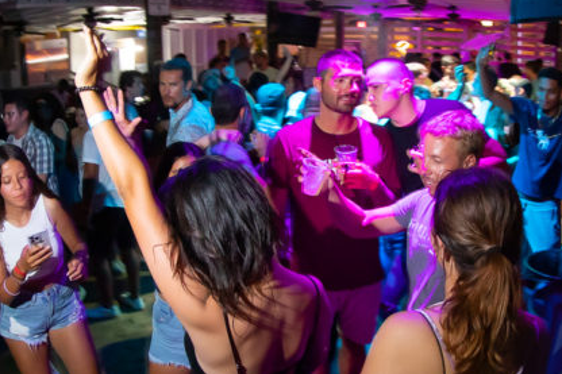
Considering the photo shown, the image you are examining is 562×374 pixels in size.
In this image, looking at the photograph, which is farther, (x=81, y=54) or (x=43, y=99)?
(x=81, y=54)

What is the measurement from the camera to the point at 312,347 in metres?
2.00

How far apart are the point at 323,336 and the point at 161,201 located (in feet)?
2.30

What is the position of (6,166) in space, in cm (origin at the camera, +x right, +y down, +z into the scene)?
(-130, -10, 297)

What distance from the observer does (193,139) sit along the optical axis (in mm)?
4762

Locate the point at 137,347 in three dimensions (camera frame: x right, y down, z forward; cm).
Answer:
(-106, 118, 465)

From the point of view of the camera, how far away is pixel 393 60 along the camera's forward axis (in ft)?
13.6

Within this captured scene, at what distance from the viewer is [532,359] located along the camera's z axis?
1.74 meters

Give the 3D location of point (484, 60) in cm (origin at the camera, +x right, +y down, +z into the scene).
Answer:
(156, -98, 539)

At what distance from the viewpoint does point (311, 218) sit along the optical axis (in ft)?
11.3

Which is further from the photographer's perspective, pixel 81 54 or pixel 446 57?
pixel 81 54

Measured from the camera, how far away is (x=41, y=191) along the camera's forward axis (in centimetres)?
313

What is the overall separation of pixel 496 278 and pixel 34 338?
7.05ft

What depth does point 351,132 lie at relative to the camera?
11.6ft

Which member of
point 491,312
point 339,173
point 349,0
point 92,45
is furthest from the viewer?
point 349,0

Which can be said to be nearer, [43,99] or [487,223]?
[487,223]

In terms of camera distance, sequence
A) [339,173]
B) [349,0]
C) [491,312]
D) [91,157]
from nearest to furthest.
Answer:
[491,312], [339,173], [91,157], [349,0]

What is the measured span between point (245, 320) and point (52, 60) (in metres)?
17.7

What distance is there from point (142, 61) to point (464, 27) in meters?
9.36

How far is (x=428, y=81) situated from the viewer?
8.84 meters

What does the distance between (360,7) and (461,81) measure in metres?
7.97

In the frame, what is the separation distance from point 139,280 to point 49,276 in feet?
10.3

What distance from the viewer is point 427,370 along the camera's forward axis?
1576 millimetres
